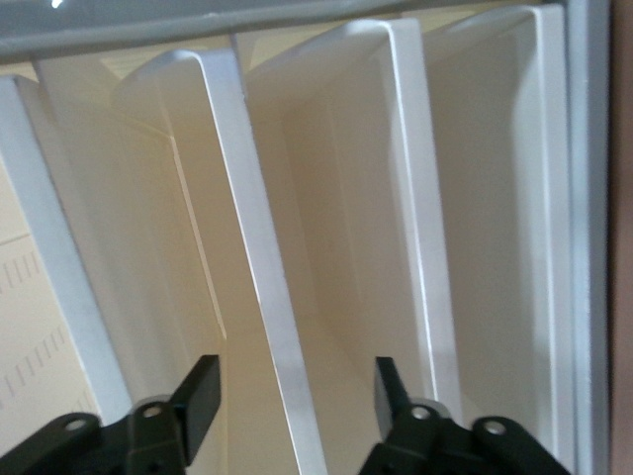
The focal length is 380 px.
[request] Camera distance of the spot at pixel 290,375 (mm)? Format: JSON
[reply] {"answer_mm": 147}
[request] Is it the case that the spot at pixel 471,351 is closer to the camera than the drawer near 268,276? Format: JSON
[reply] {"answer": false}
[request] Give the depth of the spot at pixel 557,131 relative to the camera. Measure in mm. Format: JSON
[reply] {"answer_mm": 162}
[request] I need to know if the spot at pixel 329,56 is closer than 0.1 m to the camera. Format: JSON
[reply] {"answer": false}
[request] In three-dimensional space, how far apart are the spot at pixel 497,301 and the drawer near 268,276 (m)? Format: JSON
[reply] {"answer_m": 0.146}
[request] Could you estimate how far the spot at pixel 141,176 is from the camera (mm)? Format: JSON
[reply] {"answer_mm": 244}
